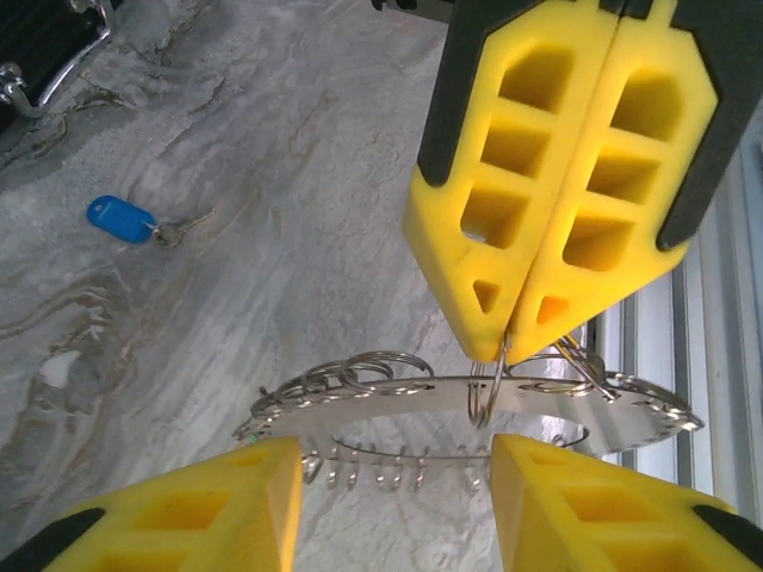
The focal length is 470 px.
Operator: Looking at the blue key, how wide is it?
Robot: About 22 mm across.
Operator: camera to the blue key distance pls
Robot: I'd say 291 mm.
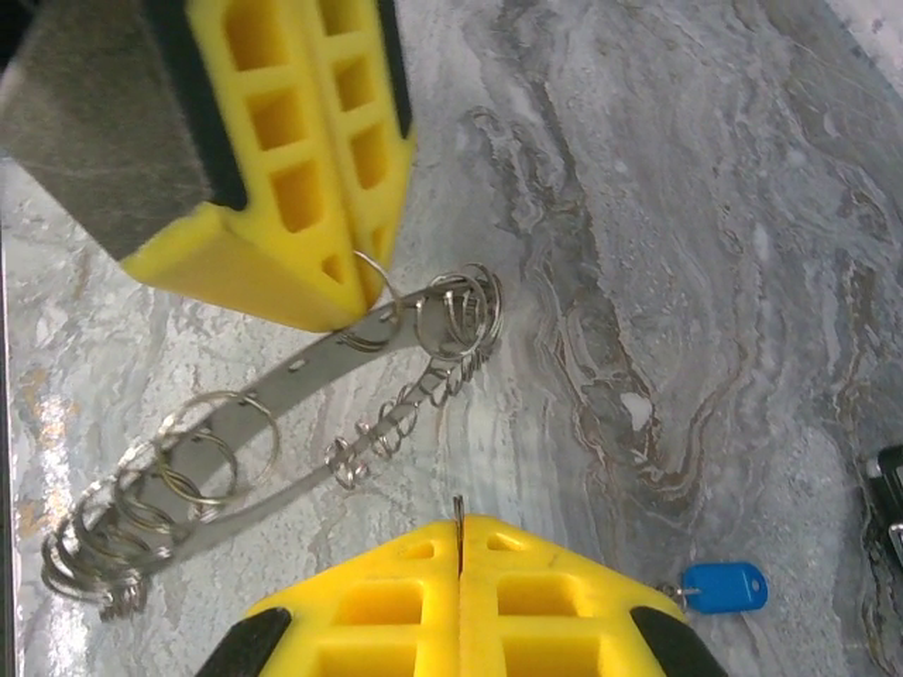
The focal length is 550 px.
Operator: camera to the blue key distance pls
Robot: I'd say 268 mm.
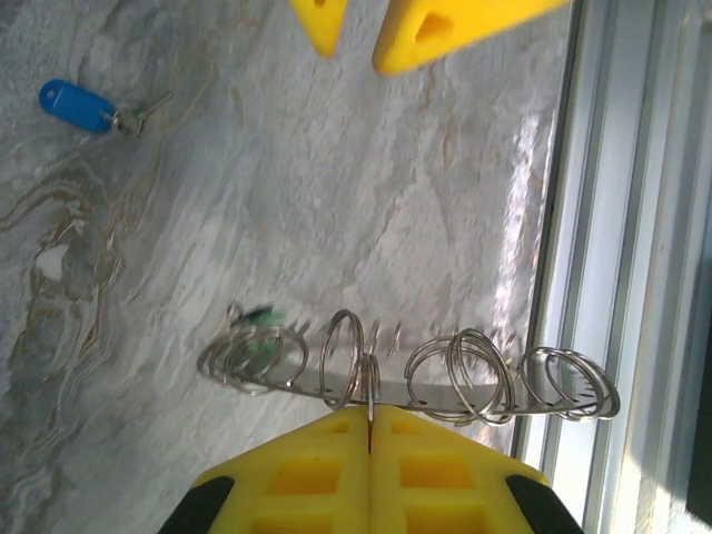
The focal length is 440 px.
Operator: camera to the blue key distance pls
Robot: I'd say 263 mm.
